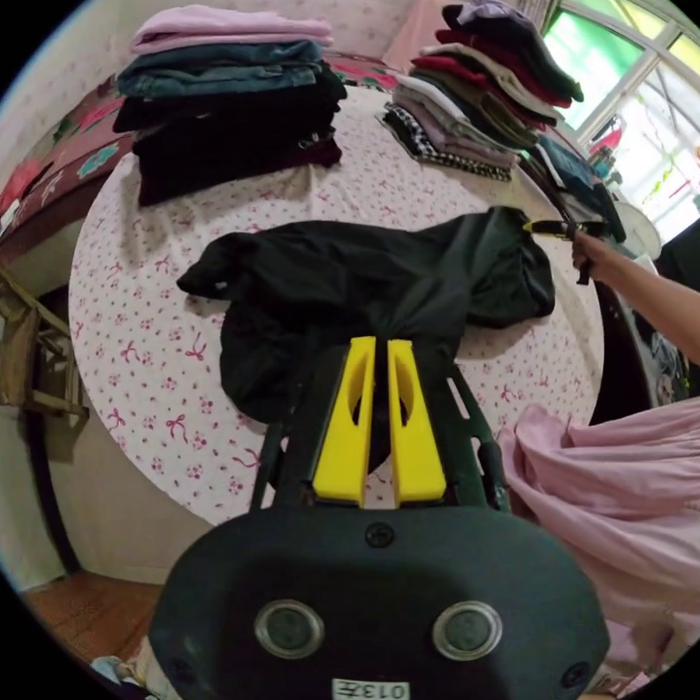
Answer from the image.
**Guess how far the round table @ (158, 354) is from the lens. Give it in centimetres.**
29.1

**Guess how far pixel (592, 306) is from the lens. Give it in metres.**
0.530

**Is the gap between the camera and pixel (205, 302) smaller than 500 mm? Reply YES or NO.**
YES

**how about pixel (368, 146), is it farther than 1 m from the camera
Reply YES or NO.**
NO

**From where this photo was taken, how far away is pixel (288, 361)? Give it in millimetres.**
306

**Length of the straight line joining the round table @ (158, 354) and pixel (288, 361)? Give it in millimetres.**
190

